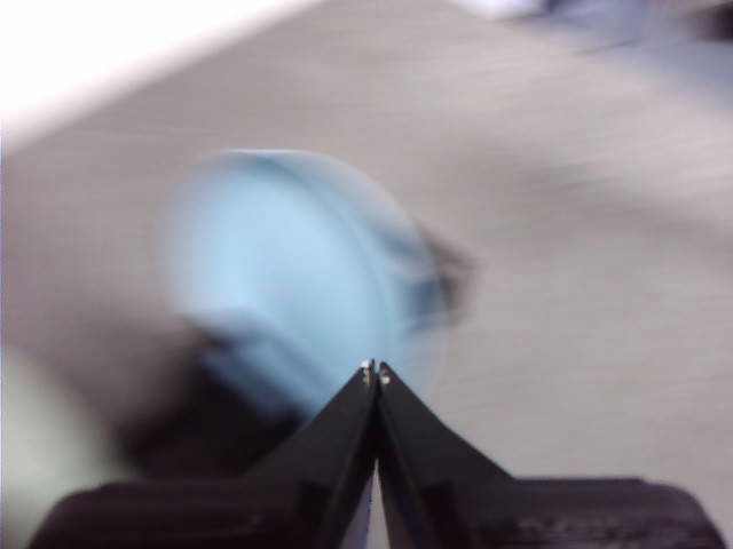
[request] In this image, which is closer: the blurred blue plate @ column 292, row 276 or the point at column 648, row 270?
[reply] I'd say the blurred blue plate @ column 292, row 276.
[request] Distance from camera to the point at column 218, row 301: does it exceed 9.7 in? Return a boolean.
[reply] true
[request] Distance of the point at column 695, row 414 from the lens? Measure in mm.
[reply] Roughly 418 mm from the viewpoint.
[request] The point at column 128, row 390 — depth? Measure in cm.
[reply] 43.1 cm.
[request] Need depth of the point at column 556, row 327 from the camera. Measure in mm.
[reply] It's about 468 mm away.
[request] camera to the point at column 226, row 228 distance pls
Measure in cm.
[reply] The point at column 226, row 228 sits about 39.5 cm away.
